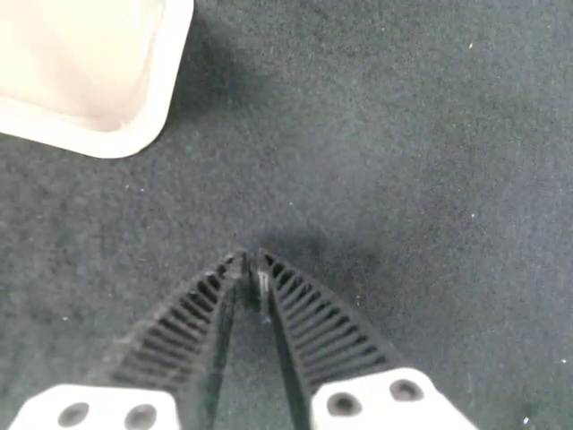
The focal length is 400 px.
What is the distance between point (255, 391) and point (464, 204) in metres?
0.104

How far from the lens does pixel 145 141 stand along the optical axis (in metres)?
0.127

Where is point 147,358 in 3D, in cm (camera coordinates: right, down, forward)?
(-3.3, 3.0, 8.5)

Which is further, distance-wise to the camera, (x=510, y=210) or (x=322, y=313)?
(x=510, y=210)

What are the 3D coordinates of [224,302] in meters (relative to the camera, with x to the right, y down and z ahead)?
(-0.020, 0.023, 0.106)

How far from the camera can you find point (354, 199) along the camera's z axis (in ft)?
0.488

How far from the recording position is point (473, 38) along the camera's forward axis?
164 mm

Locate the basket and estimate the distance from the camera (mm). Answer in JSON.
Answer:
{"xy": [89, 80], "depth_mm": 127}

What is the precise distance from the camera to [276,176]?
142 mm

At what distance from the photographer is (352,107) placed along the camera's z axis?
5.92 inches

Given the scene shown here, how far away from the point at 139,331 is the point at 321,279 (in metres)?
0.069

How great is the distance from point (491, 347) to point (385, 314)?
0.046 m

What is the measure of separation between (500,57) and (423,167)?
0.059 metres

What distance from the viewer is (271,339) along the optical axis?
0.135 m

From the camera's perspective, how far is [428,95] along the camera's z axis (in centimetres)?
15.8

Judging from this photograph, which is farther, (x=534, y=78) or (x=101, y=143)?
(x=534, y=78)

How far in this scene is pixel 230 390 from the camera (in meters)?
0.132
